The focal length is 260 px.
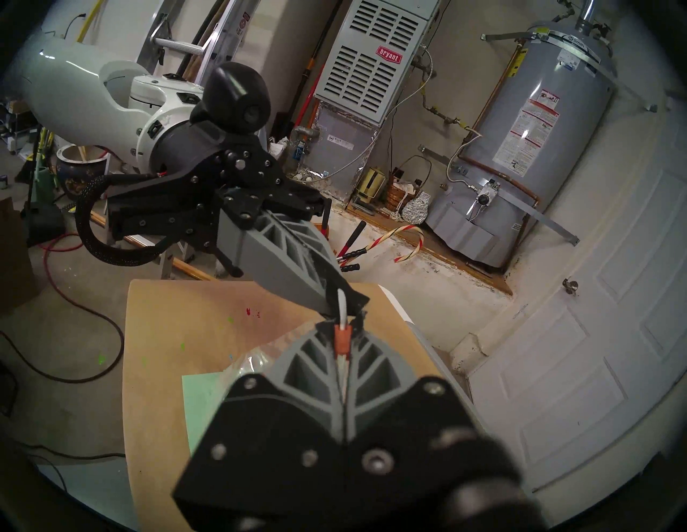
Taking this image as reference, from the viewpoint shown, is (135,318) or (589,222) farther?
(589,222)

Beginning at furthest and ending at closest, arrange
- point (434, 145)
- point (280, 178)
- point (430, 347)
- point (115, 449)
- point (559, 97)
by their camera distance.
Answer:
1. point (434, 145)
2. point (559, 97)
3. point (115, 449)
4. point (430, 347)
5. point (280, 178)

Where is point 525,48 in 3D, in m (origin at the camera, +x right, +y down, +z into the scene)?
(1.054, -1.219, 1.145)

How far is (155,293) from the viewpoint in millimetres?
338

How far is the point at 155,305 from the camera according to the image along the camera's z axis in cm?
32.7

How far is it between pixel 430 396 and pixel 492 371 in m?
1.768

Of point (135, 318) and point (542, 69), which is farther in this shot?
point (542, 69)

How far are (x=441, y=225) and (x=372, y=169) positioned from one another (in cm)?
54.8

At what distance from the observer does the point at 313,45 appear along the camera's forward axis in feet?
4.777

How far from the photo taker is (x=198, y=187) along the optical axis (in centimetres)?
15.5

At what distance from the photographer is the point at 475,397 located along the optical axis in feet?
4.920

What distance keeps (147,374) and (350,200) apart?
1473mm

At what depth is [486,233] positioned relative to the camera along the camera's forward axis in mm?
1442

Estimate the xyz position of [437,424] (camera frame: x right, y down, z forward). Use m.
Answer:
(0.025, 0.042, 0.062)

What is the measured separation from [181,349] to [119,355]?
38.01 inches

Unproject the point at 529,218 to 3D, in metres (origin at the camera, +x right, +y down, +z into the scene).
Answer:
(1.126, -0.267, 1.429)

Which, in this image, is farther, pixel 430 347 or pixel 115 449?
pixel 115 449

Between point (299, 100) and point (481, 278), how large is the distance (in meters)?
1.614

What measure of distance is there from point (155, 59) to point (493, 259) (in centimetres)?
210.9

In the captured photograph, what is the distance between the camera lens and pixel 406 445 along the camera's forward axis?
0.187 ft

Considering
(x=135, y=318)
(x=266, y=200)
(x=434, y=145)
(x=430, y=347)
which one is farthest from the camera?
(x=434, y=145)

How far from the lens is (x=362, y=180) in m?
1.610

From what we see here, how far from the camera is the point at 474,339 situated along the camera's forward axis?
1655 mm
